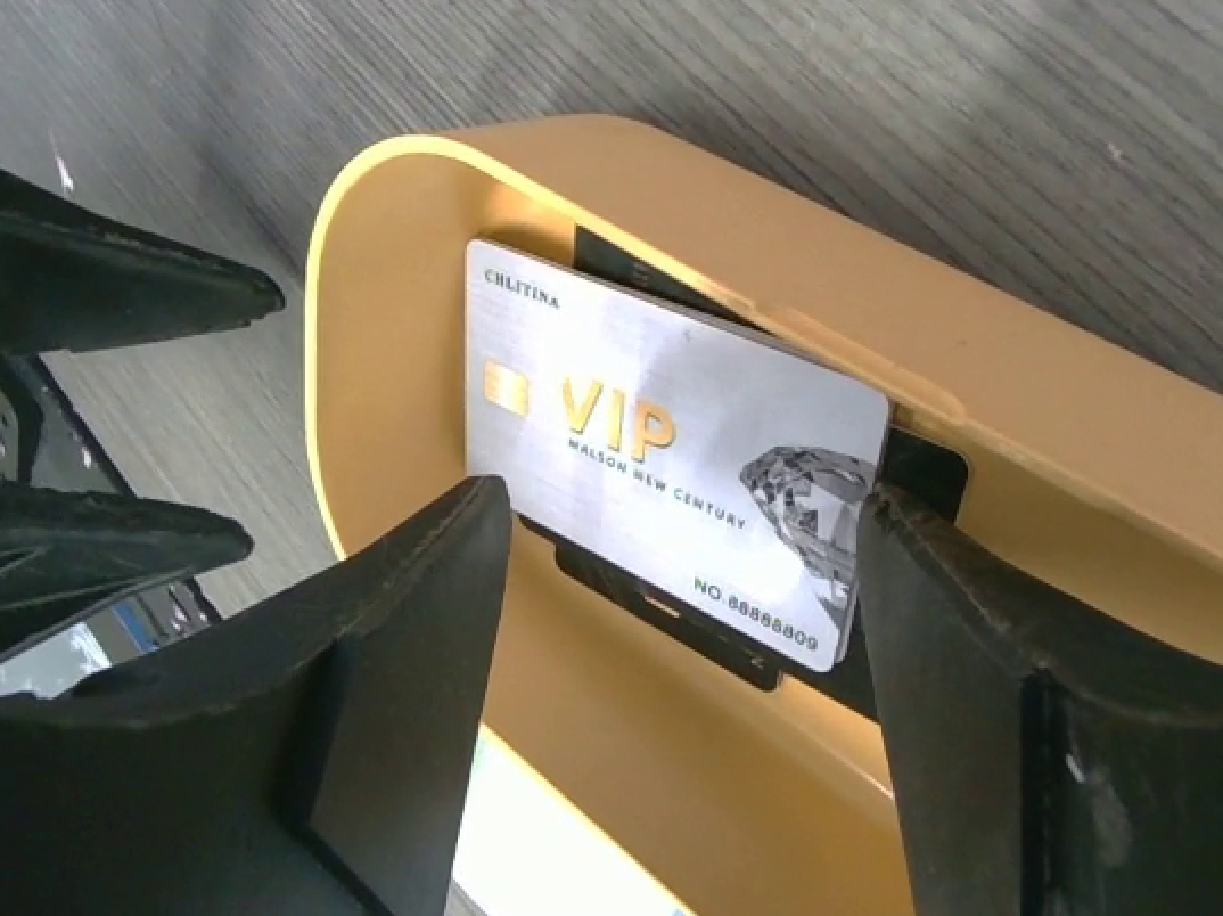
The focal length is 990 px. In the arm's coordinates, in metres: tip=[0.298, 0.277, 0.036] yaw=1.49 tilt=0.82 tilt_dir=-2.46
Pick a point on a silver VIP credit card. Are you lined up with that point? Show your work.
Silver VIP credit card: pixel (677, 443)
Where the gripper would land if lowered vertically: (722, 474)
Gap right in the picture: about -0.008 m
Gap up in the picture: about 0.003 m
Picture right, in the arm's axes = (cos(yaw), sin(yaw)) = (cos(1.49), sin(1.49)) = (0.081, 0.997)
Picture up, in the arm's axes = (-sin(yaw), cos(yaw)) = (-0.997, 0.081)
Move = gap right * picture right + gap up * picture up = -0.008 * (0.081, 0.997) + 0.003 * (-0.997, 0.081) = (-0.004, -0.008) m
Goal = tip + move = (0.298, 0.277) + (-0.004, -0.008) = (0.294, 0.269) m
Length of the move = sqrt((-0.004)^2 + (-0.008)^2) = 0.009 m
Lined up (within 0.02 m)? 0.009 < 0.02, so yes
